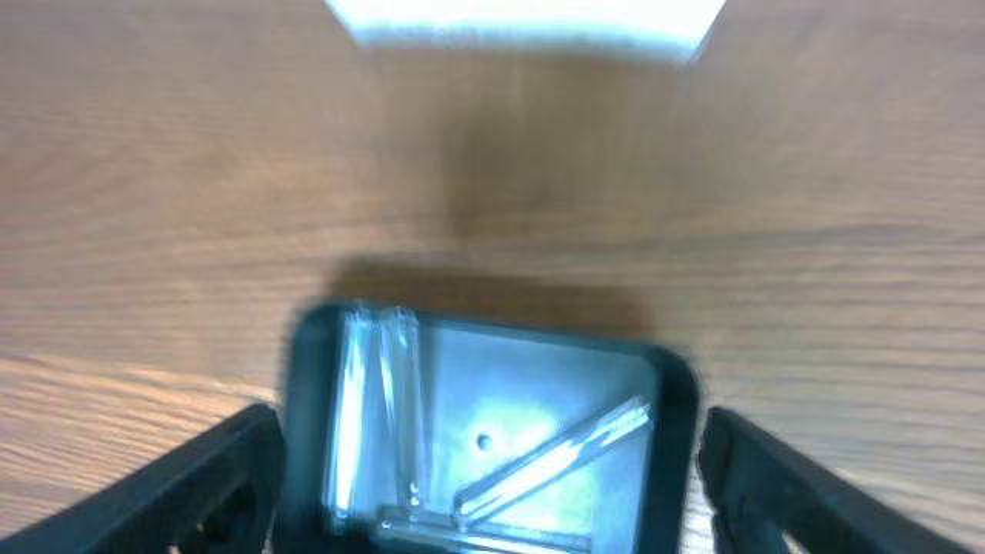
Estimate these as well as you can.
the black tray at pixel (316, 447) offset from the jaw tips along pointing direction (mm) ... 109
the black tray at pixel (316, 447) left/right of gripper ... left
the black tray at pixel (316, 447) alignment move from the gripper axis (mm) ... left 90; down 120
